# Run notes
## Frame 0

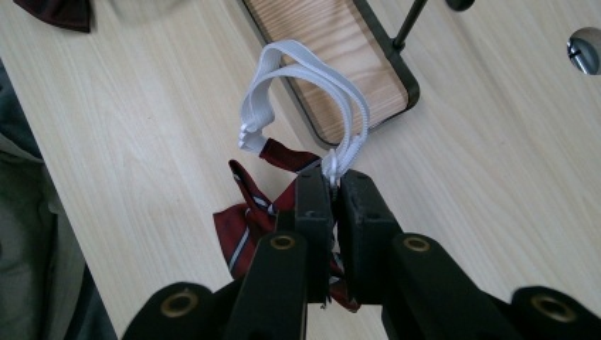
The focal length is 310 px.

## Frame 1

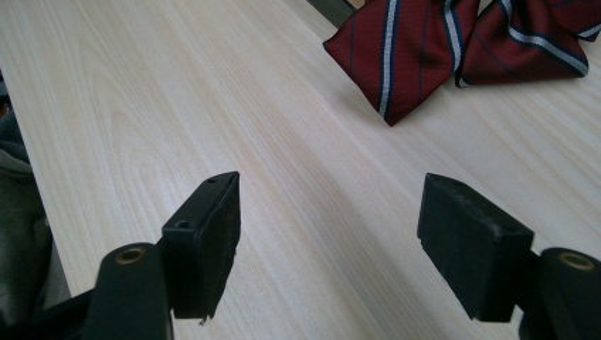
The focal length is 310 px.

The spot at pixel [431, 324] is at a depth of 0.144 m.
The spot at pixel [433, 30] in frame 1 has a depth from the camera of 0.162 m.
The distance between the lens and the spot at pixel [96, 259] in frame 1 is 0.184 m.
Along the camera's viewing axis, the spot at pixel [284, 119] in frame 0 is 0.288 m out.
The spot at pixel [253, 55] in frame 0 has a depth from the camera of 0.294 m.
